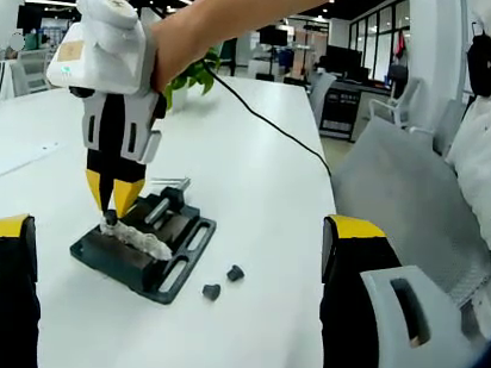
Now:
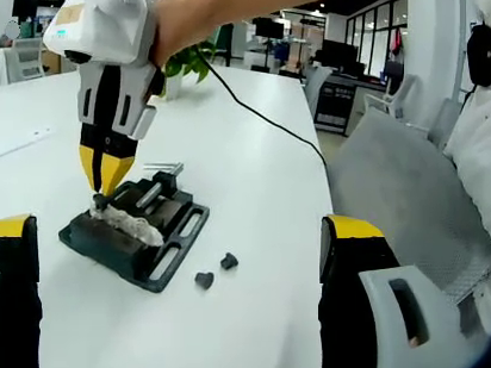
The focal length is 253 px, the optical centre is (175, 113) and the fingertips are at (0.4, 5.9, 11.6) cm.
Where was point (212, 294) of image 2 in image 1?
[219, 305]
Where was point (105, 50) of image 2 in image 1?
[108, 84]
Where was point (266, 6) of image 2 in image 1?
[262, 20]
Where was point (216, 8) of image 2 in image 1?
[212, 28]
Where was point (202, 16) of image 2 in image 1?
[198, 37]
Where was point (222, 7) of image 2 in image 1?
[218, 26]
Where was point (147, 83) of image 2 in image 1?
[151, 110]
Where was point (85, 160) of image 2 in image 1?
[92, 182]
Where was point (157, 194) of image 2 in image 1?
[165, 209]
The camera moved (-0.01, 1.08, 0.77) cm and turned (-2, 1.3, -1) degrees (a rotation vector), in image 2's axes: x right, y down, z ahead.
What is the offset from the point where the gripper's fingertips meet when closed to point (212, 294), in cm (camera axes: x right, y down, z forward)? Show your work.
Match in image 1: (219, 305)
Lens distortion: too large to triangulate
Depth by eye: about 19.8 cm
Right of the camera: about 3.6 cm
Down from the camera: about 17.7 cm
Offset = (right, down, depth) - fingertips = (3.6, 17.7, 19.8) - (0.4, 5.9, 11.6) = (3.2, 11.8, 8.2) cm
Is that point where the fingertips would close? no
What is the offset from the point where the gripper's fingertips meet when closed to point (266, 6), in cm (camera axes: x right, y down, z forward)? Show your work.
Match in image 1: (262, 20)
Lens distortion: too large to triangulate
Depth by eye: about 22.3 cm
Right of the camera: about 9.0 cm
Down from the camera: about -10.5 cm
Offset = (right, down, depth) - fingertips = (9.0, -10.5, 22.3) - (0.4, 5.9, 11.6) = (8.6, -16.4, 10.7) cm
Is that point where the fingertips would close? no
